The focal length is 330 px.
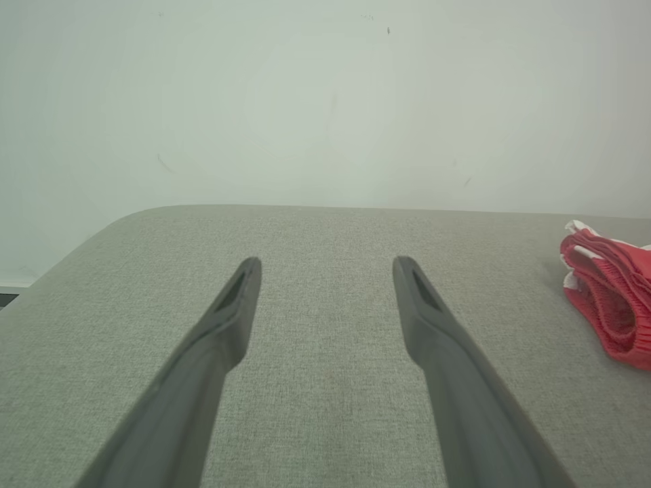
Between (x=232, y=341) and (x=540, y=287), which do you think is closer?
(x=232, y=341)

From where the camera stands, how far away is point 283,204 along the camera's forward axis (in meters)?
0.66

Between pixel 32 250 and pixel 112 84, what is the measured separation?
427mm

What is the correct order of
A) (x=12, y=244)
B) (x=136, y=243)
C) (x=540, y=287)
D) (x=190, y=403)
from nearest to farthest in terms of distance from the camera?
(x=190, y=403), (x=540, y=287), (x=136, y=243), (x=12, y=244)

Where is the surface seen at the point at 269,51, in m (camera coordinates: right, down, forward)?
(-0.091, -0.317, 0.546)

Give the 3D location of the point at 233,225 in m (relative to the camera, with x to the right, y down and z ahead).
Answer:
(-0.118, -0.024, 0.425)

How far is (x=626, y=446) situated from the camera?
0.19 metres

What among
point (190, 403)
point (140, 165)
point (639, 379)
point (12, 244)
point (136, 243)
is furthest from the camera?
point (12, 244)

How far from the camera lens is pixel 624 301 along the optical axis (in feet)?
0.82

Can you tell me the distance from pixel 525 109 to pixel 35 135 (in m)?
0.90

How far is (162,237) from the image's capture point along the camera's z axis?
0.40 meters

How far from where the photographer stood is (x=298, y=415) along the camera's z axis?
0.20m

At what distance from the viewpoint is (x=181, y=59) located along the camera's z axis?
547 millimetres

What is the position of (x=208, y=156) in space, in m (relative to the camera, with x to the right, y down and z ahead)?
(-0.218, -0.163, 0.618)

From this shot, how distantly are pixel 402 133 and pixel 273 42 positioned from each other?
26.6cm

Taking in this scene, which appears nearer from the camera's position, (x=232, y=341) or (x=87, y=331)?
(x=232, y=341)

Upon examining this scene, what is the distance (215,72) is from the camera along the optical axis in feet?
1.83

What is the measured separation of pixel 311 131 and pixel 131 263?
38.6 centimetres

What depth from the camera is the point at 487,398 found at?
0.06 metres

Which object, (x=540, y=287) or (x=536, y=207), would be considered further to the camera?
(x=536, y=207)

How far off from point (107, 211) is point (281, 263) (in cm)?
52.2

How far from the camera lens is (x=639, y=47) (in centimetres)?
54.1

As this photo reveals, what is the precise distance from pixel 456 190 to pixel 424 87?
8.05 inches
